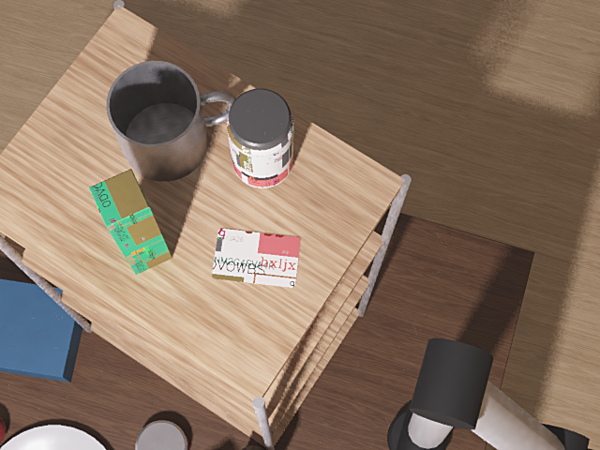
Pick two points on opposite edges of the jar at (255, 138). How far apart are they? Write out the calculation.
Physical size ~ 6.1 cm
Edge pixels: (229, 138), (292, 138)
Size in the image = 292 - 229 = 63 px
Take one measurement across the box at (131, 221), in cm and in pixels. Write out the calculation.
Physical size ~ 4.0 cm
Edge pixels: (109, 232), (151, 213)
Size in the image = sqrt((151 - 109)**2 + (232 - 213)**2) = 46 px
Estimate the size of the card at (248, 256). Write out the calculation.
Physical size ~ 8.5 cm
Edge pixels: (215, 253), (297, 262)
Size in the image = sqrt((297 - 215)**2 + (262 - 253)**2) = 82 px
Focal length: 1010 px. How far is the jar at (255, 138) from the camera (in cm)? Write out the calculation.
Distance = focal length * physical size / size in the image = 1010 * 6.1 / 63 = 97.8 cm
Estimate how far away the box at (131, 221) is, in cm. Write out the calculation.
Distance = focal length * physical size / size in the image = 1010 * 4.0 / 46 = 87.8 cm
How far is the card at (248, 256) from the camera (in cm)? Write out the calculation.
Distance = focal length * physical size / size in the image = 1010 * 8.5 / 82 = 104.7 cm
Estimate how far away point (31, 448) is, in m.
1.66
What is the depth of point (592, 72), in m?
2.54
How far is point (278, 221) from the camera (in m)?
1.05
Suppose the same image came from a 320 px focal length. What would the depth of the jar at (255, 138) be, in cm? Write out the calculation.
Distance = focal length * physical size / size in the image = 320 * 6.1 / 63 = 31.0 cm
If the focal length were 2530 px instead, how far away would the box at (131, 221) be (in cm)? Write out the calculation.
Distance = focal length * physical size / size in the image = 2530 * 4.0 / 46 = 220.0 cm
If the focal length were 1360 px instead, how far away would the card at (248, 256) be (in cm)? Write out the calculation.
Distance = focal length * physical size / size in the image = 1360 * 8.5 / 82 = 141.0 cm
